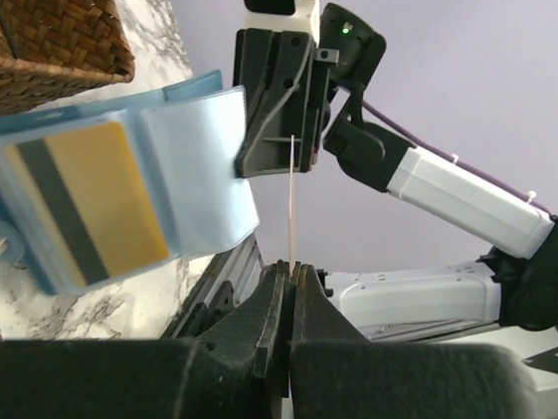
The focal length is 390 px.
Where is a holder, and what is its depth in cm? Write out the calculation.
Pixel: (193, 170)
Edge pixels: (102, 102), (137, 273)
Apparent size = sqrt((137 - 102)**2 + (273 - 102)**2) = 175 px
Physical size ~ 9.1 cm
Depth = focal length * physical size / apparent size = 390 * 9.1 / 175 = 20.3 cm
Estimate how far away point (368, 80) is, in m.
0.365
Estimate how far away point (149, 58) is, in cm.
48.3
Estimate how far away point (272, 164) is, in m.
0.282
